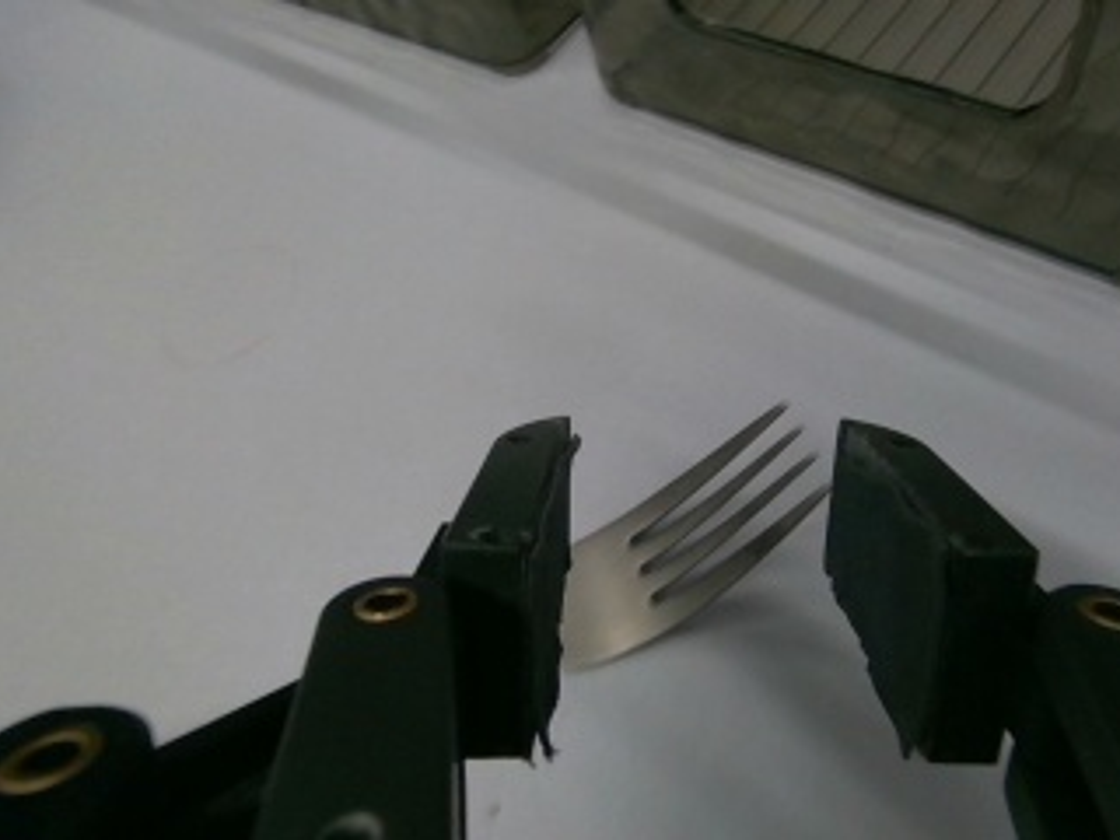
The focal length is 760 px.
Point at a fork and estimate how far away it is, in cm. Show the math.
Position in the image: (635, 596)
Opposite edges: (648, 498), (716, 596)
Size in the image = sqrt((716 - 648)^2 + (596 - 498)^2) = 119 px
True size ≈ 2.3 cm
Depth = focal length * true size / size in the image = 760 * 2.3 / 119 = 14.7 cm
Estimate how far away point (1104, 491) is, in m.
0.13
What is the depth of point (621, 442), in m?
0.15
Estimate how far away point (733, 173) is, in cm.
18.2
